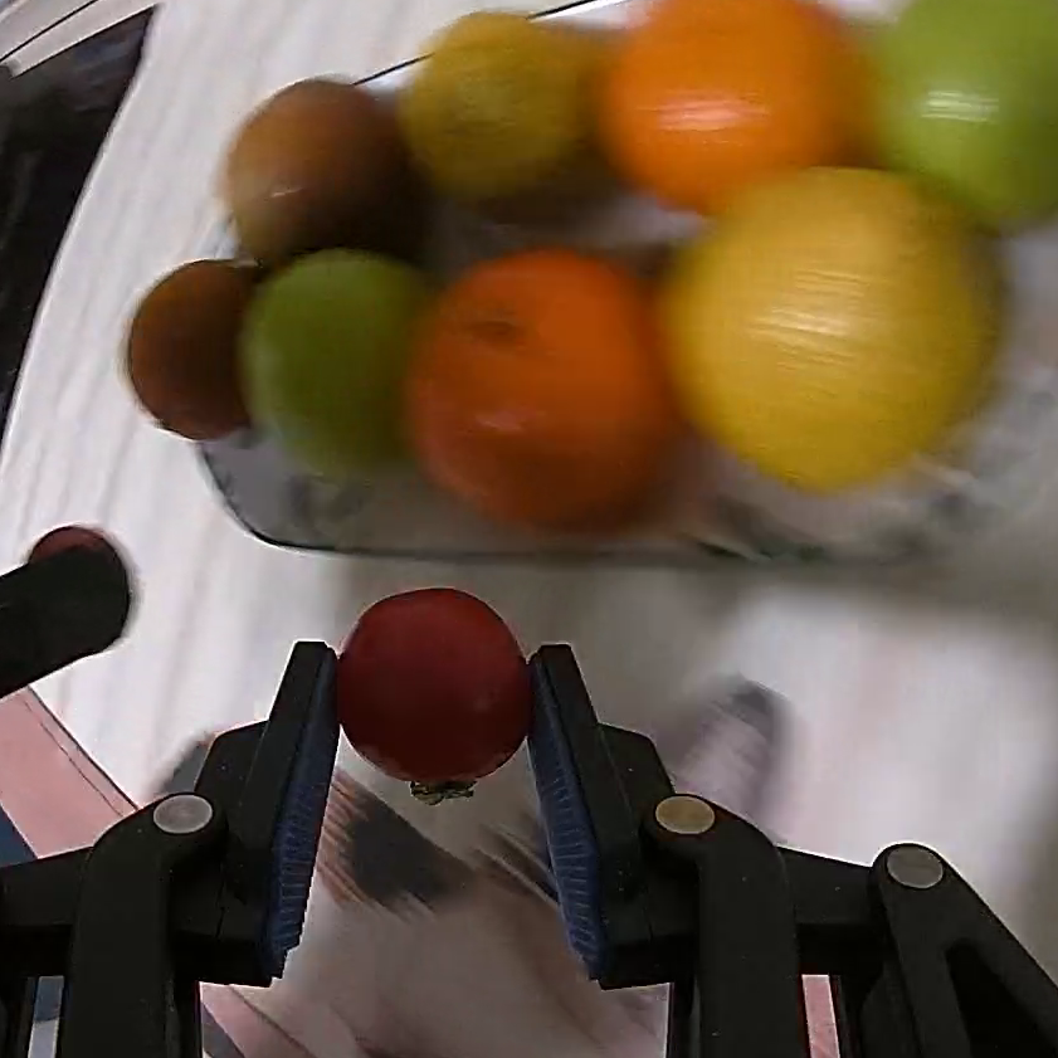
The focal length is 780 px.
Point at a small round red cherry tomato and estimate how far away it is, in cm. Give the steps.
Position in the image: (432, 672)
Edges: (361, 617), (505, 760)
Size in the image = √((505 − 361)² + (760 − 617)²) = 203 px
Real size ≈ 3.2 cm
Depth = focal length × real size ÷ size in the image = 780 × 3.2 ÷ 203 = 12.3 cm
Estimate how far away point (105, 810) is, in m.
0.314
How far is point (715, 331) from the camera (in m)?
0.131
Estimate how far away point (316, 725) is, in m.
0.102
